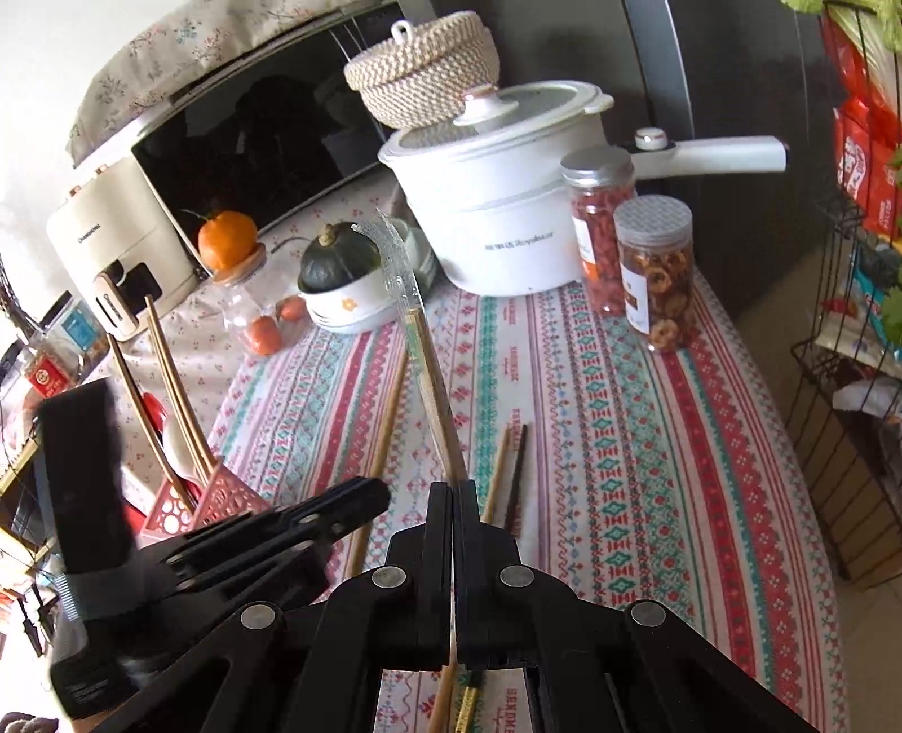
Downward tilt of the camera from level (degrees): 41 degrees
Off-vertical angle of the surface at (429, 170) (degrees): 4 degrees
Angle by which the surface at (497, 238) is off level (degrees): 89 degrees
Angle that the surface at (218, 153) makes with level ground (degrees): 88 degrees
